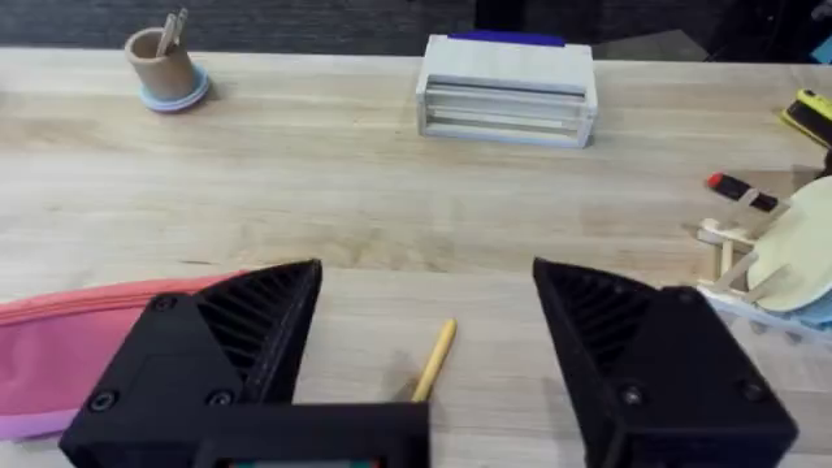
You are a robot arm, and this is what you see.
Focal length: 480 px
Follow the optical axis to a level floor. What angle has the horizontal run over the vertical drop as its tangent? 33°.
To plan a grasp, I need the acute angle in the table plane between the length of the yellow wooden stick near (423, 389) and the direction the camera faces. 28°.
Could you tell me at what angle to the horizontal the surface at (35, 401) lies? 46°.
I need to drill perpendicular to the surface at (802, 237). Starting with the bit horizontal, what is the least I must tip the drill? 21°.
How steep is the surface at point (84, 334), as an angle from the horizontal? 22°.
